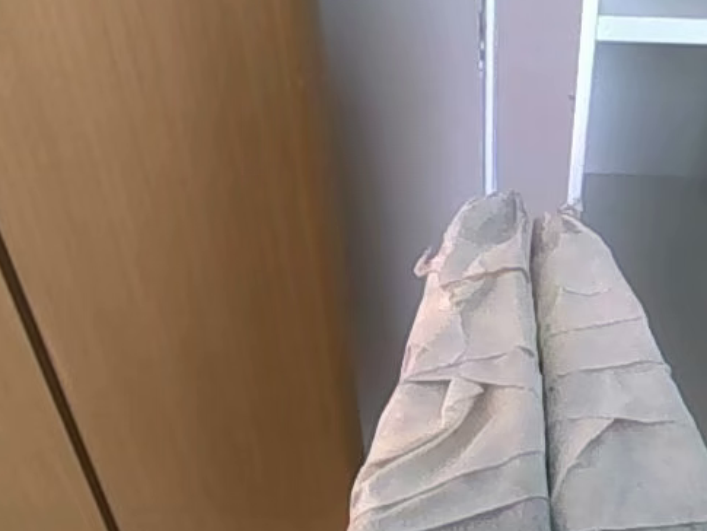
the surface at <394, 267> or the surface at <682, 307> in front: the surface at <394, 267>
depth reading for the surface at <182, 515>: 0.620 meters
the surface at <118, 207> camera distance: 0.454 meters
the surface at <308, 522> depth from viewpoint: 0.617 meters
the surface at <369, 97> depth estimate: 0.532 meters
measured distance the surface at <369, 97> to the surface at <394, 267>: 0.125 meters
the surface at <682, 307>–the surface at <308, 522> distance: 0.538 meters
